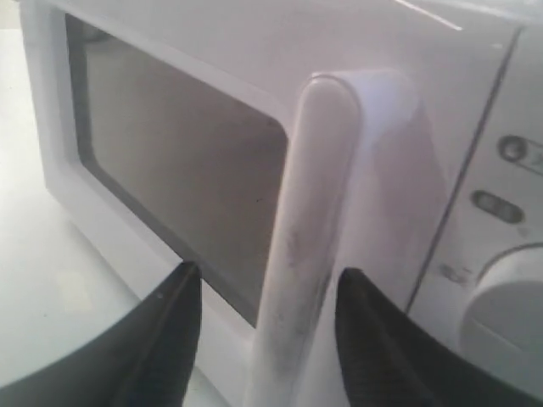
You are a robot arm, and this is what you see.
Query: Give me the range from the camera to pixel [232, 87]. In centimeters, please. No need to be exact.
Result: 18 cm
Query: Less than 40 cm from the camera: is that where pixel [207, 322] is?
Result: yes
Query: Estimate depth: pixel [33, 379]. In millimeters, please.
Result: 62 mm
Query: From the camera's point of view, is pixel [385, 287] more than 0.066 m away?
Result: yes
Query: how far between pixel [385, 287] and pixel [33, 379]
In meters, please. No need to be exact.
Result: 0.11 m
